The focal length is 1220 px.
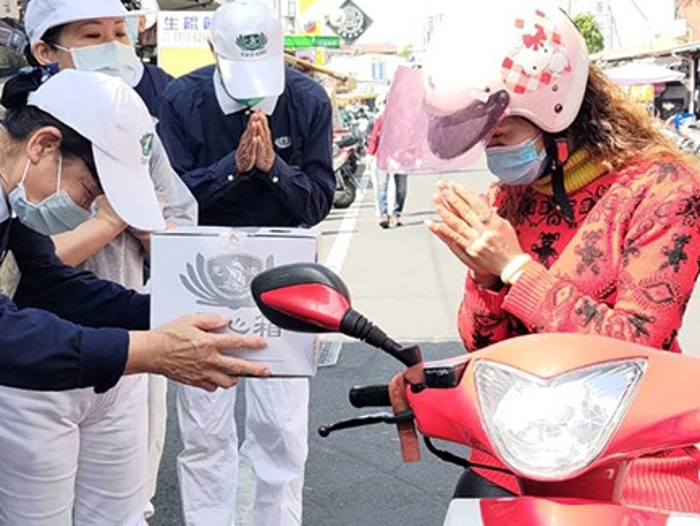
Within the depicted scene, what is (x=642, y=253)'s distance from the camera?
8.02ft

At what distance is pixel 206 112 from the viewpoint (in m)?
4.29

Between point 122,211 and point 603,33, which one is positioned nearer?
point 122,211

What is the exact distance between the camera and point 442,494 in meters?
5.35

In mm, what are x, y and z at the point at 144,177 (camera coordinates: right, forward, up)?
(-463, 2751, 194)

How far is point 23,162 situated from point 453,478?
11.2 feet

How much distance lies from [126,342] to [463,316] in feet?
2.67

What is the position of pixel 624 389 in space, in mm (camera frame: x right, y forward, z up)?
(425, 1898, -195)

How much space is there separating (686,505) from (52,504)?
62.8 inches

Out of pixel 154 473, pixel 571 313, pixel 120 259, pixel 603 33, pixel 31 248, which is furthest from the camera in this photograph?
pixel 603 33

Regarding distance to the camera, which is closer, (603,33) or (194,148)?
(194,148)

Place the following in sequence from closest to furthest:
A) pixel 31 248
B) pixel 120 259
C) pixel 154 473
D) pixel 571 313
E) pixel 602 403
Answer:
pixel 602 403
pixel 571 313
pixel 31 248
pixel 120 259
pixel 154 473

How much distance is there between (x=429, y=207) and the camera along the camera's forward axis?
1910 centimetres

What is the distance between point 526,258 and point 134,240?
1.79 m

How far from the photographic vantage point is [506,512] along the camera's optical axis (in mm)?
1952

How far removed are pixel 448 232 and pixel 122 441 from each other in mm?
1221

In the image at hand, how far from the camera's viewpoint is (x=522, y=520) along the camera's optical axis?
1912 mm

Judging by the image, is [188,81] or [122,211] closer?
[122,211]

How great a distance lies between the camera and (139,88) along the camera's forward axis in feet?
14.3

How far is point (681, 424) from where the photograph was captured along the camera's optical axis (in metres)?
1.90

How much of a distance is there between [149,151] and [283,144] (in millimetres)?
1452

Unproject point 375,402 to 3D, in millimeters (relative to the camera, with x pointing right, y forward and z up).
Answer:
(50, 2398, -272)

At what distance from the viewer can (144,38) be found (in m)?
11.5
